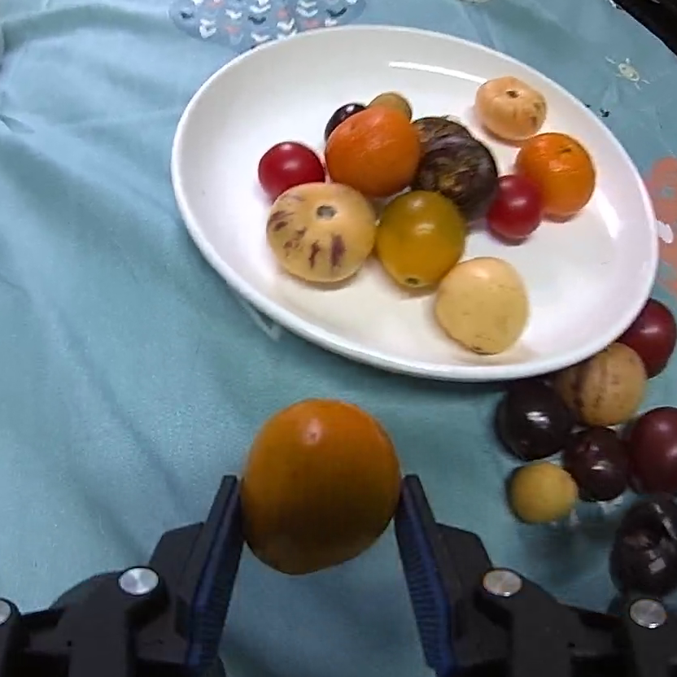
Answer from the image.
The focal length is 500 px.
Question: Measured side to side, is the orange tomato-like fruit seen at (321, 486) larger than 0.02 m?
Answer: yes

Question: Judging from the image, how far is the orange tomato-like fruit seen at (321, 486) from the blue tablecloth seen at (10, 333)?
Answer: 0.184 m

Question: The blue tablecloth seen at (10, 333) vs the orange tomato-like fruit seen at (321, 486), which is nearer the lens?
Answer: the orange tomato-like fruit

